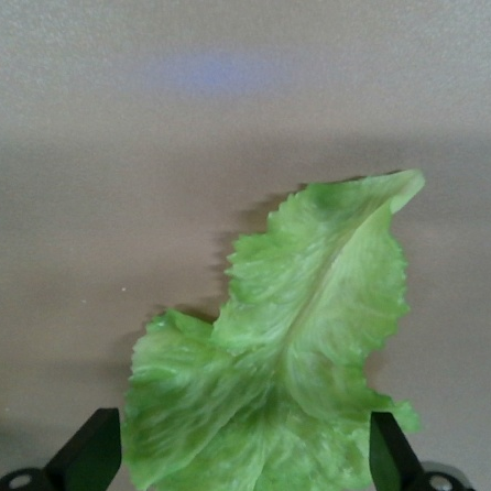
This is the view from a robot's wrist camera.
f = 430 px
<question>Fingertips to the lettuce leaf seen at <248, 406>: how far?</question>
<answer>Something like 7 millimetres.</answer>
